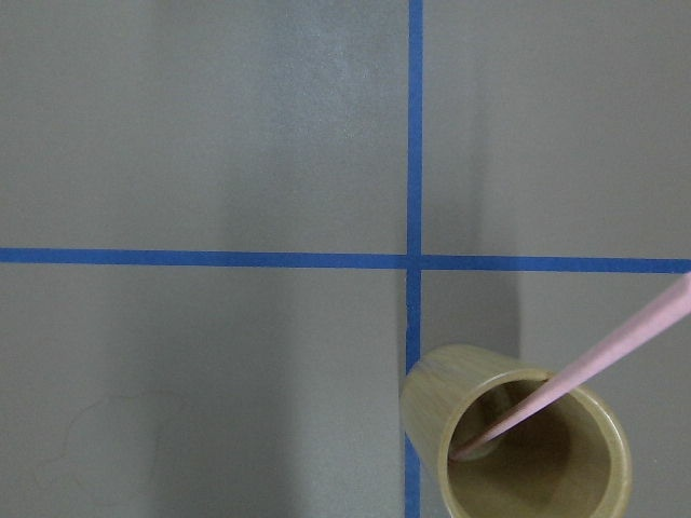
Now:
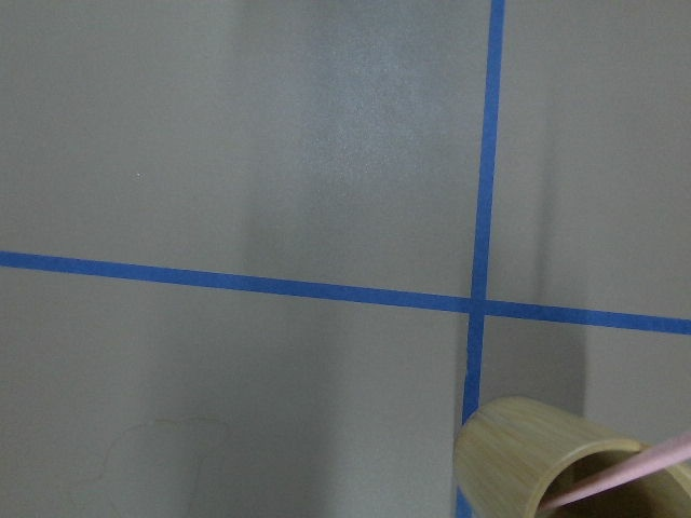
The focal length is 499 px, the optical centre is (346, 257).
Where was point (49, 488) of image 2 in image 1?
[13, 471]
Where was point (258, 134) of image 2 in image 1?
[186, 109]
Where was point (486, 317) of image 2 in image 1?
[422, 272]
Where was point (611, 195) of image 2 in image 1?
[536, 145]
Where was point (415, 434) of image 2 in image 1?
[362, 387]
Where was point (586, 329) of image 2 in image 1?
[518, 275]
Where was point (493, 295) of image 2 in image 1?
[428, 249]
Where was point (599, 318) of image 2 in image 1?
[530, 264]
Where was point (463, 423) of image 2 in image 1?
[407, 373]
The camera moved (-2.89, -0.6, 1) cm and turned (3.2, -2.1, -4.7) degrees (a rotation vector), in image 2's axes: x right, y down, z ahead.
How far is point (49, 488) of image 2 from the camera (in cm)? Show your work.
In image 1: (13, 471)
Lens distortion: small
Corrected for the turn = (13, 471) rotated by (-3.2, 2.1, 4.7) degrees = (14, 471)
Shift in x = 14 - 49 = -35 px
Pixels from centre = 14 - 346 = -332 px
Depth = (focal length * move right - pixels from centre * move ahead) / shift = (499 * (-2.89) - (-332) * 1) / (-35) = (-1442.11 - (-332)) / (-35) = -1110.11 / (-35) = 31.7 cm
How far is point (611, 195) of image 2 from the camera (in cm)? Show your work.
In image 1: (536, 145)
Lens distortion: small
Corrected for the turn = (536, 145) rotated by (-3.2, 2.1, 4.7) degrees = (563, 189)
Shift in x = 563 - 611 = -48 px
Pixels from centre = 563 - 346 = 217 px
Depth = (focal length * move right - pixels from centre * move ahead) / shift = (499 * (-2.89) - 217 * 1) / (-48) = (-1442.11 - 217) / (-48) = -1659.11 / (-48) = 34.6 cm
